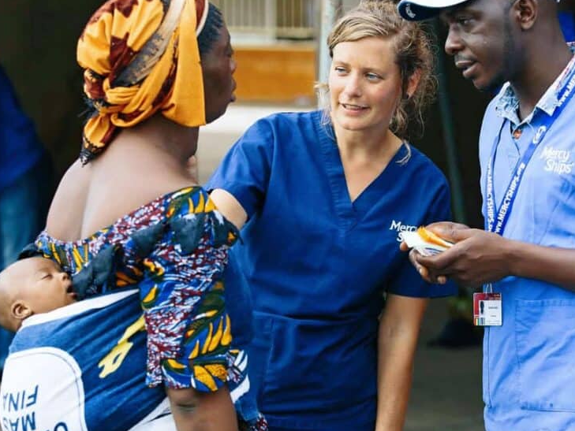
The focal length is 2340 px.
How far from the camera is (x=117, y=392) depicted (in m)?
4.02

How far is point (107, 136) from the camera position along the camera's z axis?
165 inches

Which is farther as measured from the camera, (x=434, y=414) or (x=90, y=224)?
(x=434, y=414)

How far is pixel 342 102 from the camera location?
5402 millimetres

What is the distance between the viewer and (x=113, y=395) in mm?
4023

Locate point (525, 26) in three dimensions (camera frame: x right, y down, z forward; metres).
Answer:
(0.46, -0.37, 4.55)

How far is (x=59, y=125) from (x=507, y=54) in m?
13.5

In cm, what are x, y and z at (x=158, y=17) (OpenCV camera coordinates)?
(-22, -34, 398)

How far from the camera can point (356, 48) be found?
214 inches

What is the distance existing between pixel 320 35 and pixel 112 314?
3.28m

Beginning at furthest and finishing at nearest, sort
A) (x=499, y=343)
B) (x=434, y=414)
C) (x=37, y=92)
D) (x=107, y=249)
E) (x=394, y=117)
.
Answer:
(x=37, y=92) > (x=434, y=414) > (x=394, y=117) > (x=499, y=343) > (x=107, y=249)

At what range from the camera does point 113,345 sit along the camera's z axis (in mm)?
4030

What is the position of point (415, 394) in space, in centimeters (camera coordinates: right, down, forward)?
(65, 91, 1189)

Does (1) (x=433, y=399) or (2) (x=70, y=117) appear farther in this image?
(2) (x=70, y=117)

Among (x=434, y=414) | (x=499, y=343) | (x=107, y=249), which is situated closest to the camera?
(x=107, y=249)

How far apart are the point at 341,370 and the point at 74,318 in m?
1.47

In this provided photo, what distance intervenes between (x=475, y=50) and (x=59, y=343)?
1.08 m

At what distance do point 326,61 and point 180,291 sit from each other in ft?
9.94

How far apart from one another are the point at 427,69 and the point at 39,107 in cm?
1226

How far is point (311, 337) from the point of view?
17.6ft

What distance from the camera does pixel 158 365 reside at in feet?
13.0

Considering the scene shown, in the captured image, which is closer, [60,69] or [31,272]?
[31,272]

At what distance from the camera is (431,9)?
4632mm
